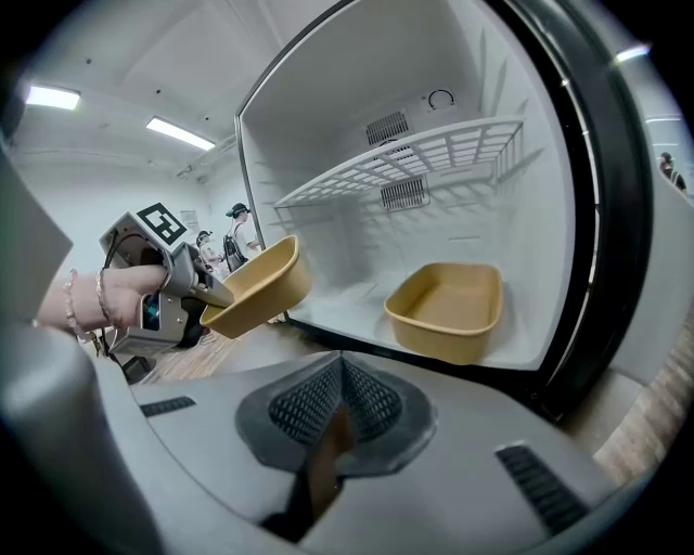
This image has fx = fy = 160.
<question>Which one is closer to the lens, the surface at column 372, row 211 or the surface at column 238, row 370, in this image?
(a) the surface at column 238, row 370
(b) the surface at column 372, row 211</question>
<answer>(a)</answer>
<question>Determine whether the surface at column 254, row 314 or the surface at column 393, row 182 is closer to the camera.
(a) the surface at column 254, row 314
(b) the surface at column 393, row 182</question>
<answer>(a)</answer>
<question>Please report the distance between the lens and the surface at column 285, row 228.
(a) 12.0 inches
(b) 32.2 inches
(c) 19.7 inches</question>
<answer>(a)</answer>
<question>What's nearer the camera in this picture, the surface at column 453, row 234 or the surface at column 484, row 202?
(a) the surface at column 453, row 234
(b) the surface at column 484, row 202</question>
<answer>(b)</answer>
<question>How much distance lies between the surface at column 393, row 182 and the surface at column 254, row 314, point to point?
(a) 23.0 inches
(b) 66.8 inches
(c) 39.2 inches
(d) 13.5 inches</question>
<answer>(d)</answer>
